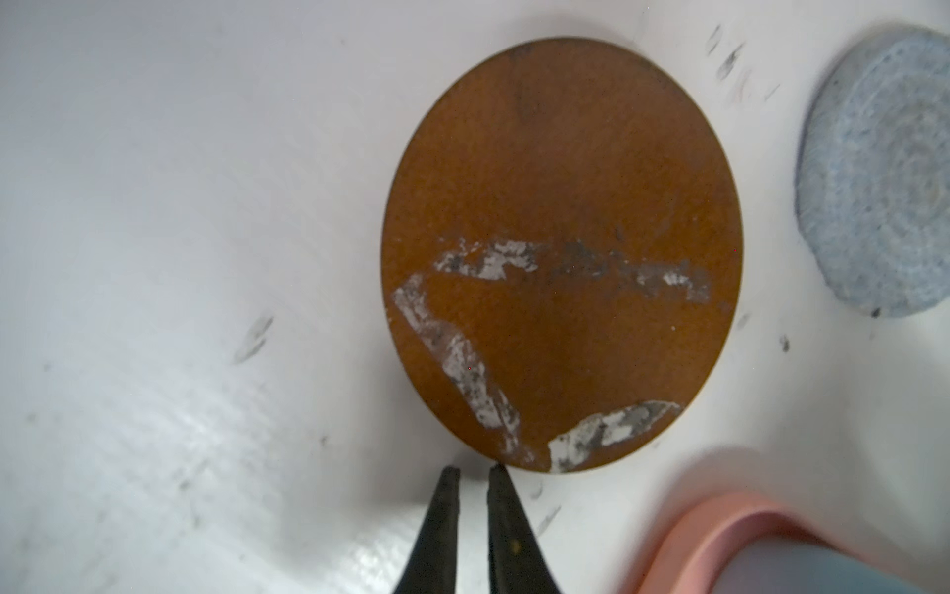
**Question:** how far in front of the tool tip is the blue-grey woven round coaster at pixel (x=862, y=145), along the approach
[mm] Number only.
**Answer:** 65

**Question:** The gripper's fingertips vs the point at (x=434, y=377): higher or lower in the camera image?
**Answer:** lower

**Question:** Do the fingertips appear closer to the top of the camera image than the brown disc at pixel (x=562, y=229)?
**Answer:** no

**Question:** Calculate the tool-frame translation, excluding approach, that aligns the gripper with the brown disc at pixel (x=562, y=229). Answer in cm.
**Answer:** right: 2.6 and up: 6.0

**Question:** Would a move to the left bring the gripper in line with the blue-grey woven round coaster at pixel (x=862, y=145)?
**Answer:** no

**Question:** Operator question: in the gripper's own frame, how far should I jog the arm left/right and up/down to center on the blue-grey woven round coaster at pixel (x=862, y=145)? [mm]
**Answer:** right: 141 and up: 77

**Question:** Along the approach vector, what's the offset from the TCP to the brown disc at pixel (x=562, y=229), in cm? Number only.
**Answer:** 2.9

